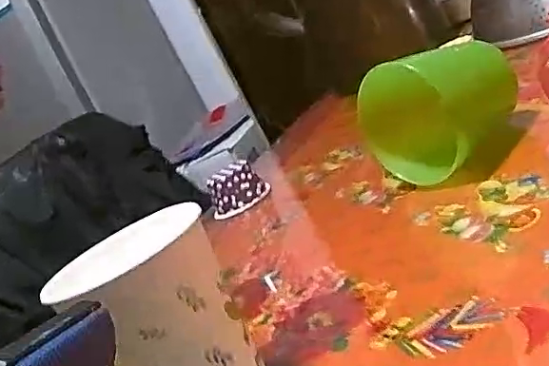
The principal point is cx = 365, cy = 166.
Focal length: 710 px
so where's the green plastic cup relative to the camera? x, y, z please, in millimetres, axes x right, y down, z forward.
Answer:
44, -19, 379
